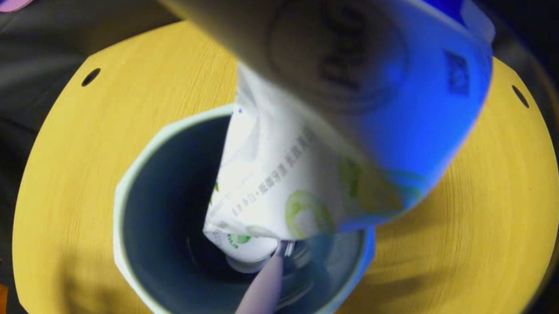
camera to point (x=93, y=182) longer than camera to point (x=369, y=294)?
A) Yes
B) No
A
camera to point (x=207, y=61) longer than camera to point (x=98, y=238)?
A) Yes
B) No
A
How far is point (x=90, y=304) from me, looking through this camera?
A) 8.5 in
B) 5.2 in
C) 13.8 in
B
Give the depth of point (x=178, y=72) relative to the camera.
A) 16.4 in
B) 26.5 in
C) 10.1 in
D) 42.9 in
C
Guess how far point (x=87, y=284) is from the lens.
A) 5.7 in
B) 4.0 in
A
